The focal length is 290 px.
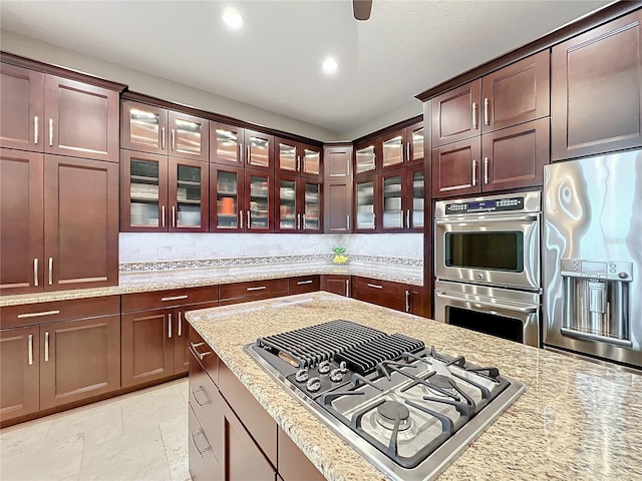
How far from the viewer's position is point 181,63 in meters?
2.74

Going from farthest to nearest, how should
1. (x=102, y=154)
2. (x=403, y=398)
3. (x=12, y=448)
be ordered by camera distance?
1. (x=102, y=154)
2. (x=12, y=448)
3. (x=403, y=398)

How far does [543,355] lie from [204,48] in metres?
3.10

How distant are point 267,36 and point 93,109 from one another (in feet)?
5.02

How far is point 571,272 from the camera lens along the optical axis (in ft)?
5.71

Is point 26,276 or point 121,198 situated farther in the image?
point 121,198

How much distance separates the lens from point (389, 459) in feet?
1.71

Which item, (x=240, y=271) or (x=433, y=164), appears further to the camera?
(x=240, y=271)

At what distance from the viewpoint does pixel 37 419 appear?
2121 mm

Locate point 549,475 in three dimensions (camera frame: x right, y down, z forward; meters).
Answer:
(0.38, 0.39, 0.49)

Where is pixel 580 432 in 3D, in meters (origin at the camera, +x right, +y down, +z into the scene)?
(0.53, 0.39, 0.60)

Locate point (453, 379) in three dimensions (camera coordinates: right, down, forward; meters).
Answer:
(0.37, 0.39, 0.82)

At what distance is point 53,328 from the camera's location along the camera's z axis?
2129mm

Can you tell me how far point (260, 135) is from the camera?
3447 millimetres

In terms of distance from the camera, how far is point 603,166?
64.5 inches

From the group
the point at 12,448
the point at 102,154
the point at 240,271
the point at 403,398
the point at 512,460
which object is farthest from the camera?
the point at 240,271

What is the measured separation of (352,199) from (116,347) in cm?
298

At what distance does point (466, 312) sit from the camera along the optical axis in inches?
89.1

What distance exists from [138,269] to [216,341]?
232 cm

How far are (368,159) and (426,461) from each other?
3.63 m

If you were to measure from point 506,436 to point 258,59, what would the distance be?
3.06m

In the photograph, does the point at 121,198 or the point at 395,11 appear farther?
the point at 121,198

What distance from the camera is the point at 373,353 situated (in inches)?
37.2
